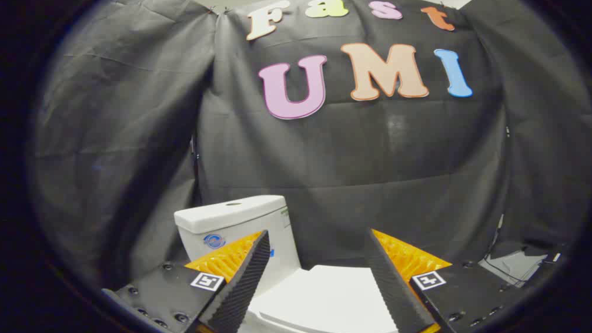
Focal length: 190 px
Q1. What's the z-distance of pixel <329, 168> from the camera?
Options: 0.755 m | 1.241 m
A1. 0.755 m

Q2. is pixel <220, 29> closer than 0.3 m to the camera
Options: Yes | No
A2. No

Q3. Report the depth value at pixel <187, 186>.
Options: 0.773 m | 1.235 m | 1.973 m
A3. 0.773 m

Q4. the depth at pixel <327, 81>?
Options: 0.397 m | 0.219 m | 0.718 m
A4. 0.718 m

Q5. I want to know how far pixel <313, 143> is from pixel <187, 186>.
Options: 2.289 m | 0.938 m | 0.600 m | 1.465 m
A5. 0.600 m

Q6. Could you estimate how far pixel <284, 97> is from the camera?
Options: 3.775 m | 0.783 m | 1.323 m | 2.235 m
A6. 0.783 m

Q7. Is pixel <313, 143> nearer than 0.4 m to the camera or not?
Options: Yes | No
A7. No

